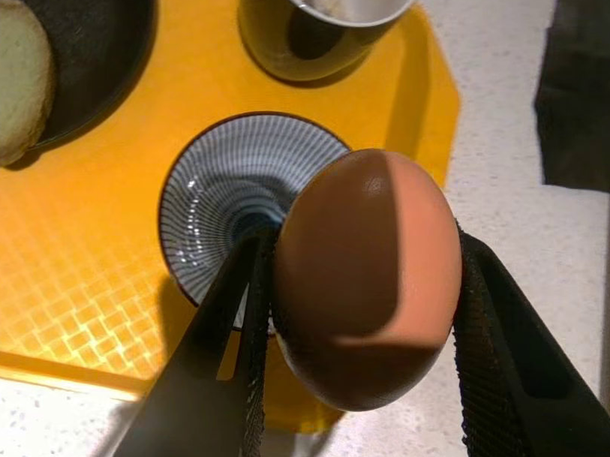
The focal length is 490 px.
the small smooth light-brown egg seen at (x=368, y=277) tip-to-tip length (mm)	61
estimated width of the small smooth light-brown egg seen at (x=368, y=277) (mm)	42
